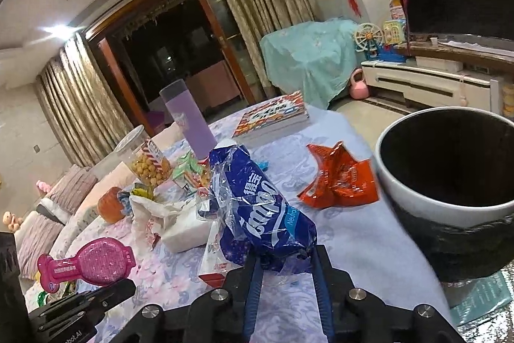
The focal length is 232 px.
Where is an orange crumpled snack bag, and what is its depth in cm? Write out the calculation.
Pixel: (337, 177)
Opposite edges: (333, 145), (339, 206)
Apparent size = √((339 - 333)² + (206 - 145)²) = 61 px
Physical size ≈ 5.9 cm
Distance = focal length · physical size / apparent size = 232 · 5.9 / 61 = 22.4 cm
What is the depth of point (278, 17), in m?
2.106
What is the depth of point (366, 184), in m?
0.205
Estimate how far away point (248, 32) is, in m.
2.079
